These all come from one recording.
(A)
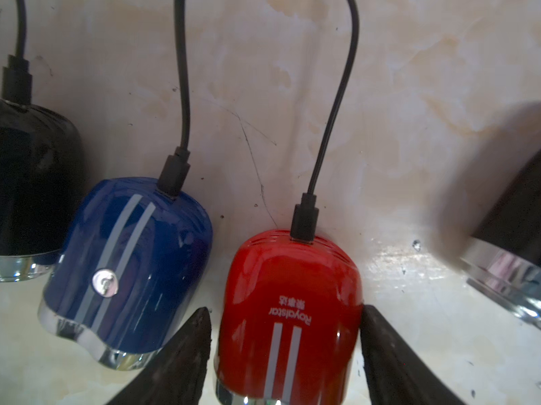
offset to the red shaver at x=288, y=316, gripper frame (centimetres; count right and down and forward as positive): [+0.2, -1.6, -0.9]
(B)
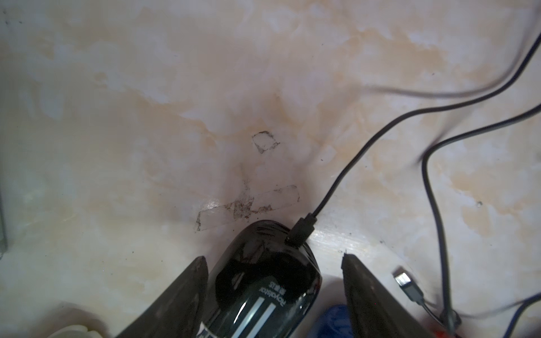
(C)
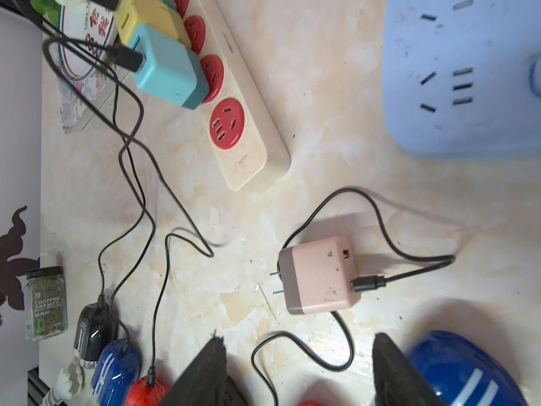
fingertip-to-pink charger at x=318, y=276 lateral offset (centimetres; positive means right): +1.1
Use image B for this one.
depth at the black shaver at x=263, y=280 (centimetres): 9.1
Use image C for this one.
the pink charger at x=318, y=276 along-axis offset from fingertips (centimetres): 6.2
